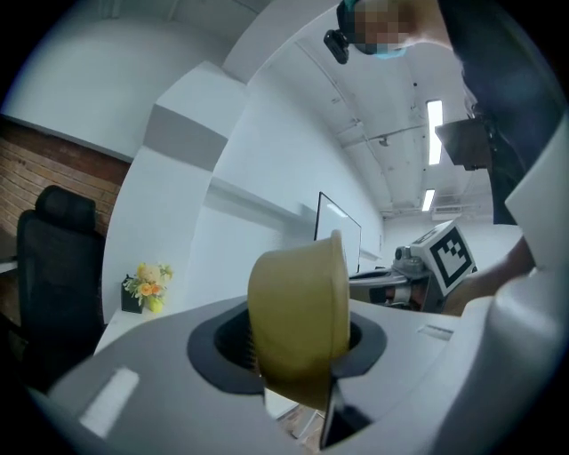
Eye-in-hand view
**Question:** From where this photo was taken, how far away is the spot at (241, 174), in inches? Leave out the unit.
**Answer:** 31.6

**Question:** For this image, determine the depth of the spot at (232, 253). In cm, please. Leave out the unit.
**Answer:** 89.7

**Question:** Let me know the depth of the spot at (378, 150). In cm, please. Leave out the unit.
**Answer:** 205.2

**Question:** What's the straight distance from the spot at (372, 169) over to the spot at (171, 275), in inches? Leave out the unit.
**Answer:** 129.6

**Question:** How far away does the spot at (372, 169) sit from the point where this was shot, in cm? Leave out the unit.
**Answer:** 236.9

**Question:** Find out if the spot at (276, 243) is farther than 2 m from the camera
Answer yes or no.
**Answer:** no

